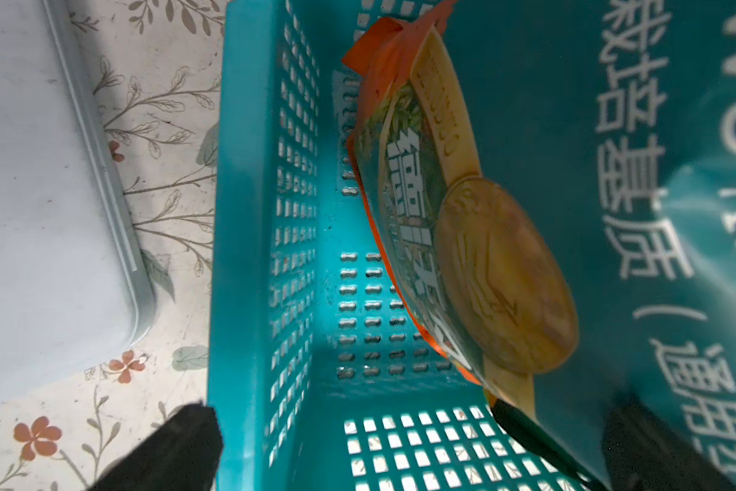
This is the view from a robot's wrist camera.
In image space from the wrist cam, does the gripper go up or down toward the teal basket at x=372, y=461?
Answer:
down
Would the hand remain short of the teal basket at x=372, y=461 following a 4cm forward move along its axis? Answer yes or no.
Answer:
yes
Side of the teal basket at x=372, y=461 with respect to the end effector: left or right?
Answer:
left
